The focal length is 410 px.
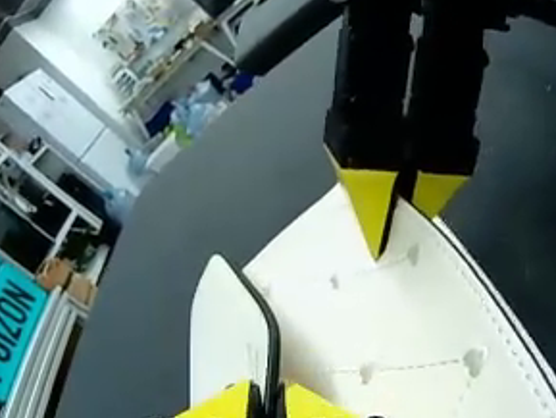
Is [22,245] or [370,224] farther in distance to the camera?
[22,245]

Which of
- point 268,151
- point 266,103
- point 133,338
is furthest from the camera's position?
point 266,103

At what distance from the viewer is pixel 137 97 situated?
486.0cm

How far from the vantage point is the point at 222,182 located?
1.588 ft

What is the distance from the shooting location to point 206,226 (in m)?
0.428

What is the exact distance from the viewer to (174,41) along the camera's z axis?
4.816 metres

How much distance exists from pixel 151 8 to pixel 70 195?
2596mm

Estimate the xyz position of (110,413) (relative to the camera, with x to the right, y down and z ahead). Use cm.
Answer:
(-15.2, 18.3, 31.3)

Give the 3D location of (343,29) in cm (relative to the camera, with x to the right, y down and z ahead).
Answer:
(2.2, -6.0, 12.6)

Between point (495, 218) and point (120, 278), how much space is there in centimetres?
48.7

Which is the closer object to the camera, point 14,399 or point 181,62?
point 14,399

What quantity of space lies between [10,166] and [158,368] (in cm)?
410.3

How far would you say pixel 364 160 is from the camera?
14.0cm

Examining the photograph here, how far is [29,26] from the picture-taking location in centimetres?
438.6

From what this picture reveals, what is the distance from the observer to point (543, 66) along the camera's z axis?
22.1 centimetres

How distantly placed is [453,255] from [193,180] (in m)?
0.487

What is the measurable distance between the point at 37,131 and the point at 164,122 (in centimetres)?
154.9

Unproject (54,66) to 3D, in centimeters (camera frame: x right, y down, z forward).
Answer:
(-279.5, -186.2, 439.4)

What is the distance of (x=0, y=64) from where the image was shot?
4.338 metres

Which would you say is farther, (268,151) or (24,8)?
(24,8)

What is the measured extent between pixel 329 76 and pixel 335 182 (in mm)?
216

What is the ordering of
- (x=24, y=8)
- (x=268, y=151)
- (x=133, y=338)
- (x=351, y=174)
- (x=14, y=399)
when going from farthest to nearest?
(x=24, y=8), (x=14, y=399), (x=268, y=151), (x=133, y=338), (x=351, y=174)

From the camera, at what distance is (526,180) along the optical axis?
0.601 ft
